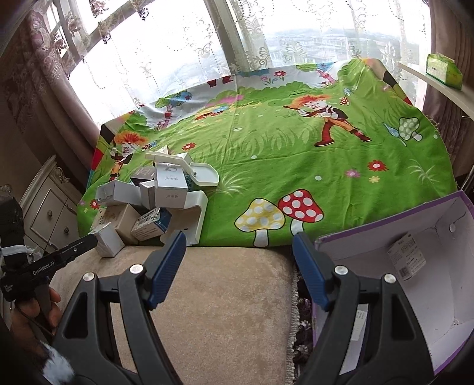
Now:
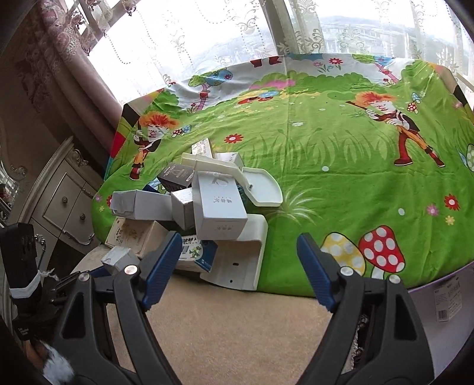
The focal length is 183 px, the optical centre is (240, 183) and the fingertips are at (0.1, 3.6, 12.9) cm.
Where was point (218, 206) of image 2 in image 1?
[168, 181]
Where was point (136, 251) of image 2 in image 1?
[114, 225]
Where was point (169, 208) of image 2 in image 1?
[138, 196]
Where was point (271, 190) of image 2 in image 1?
[210, 175]
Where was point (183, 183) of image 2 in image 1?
[148, 178]
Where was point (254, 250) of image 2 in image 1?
[197, 215]
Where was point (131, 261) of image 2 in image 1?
[110, 231]
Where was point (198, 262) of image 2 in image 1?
[157, 223]
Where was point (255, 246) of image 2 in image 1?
[197, 212]
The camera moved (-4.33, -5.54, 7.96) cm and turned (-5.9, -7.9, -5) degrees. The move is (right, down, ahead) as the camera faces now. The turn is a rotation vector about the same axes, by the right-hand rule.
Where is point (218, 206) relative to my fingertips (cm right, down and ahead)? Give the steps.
In image 1: (168, 181)
Lens distortion: small
With the camera's turn undone = (168, 181) rotated by (5.9, 7.9, 5) degrees = (197, 158)
Disparity in y = 158 - 206 = -48 px
Pixels from centre = 158 - 183 = -25 px
Depth = (focal length · move down - pixels from centre · move ahead) / disparity = (183 · (-5.54) - (-25) · 7.96) / (-48) = (-1013.82 - (-199)) / (-48) = -814.82 / (-48) = 17.0 cm
Right of the camera = (x - centre x) · depth / focal length = (218 - 240) · 17.0 / 183 = -2.0 cm
Down from the camera = (y - centre y) · depth / focal length = (206 - 183) · 17.0 / 183 = 2.1 cm
From the fingertips = (right, down, depth) - fingertips = (-2.0, 2.1, 17.0) - (0.1, 3.6, 12.9) = (-2.1, -1.5, 4.1) cm
Between the fingers? no
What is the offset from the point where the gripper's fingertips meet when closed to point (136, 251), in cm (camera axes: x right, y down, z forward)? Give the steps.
In image 1: (114, 225)
Lens distortion: too large to triangulate
Depth ≈ 18.2 cm
Right of the camera ≈ -12.3 cm
Down from the camera ≈ 8.1 cm
From the fingertips = (right, down, depth) - fingertips = (-12.3, 8.1, 18.2) - (0.1, 3.6, 12.9) = (-12.4, 4.5, 5.3) cm
Between the fingers? no
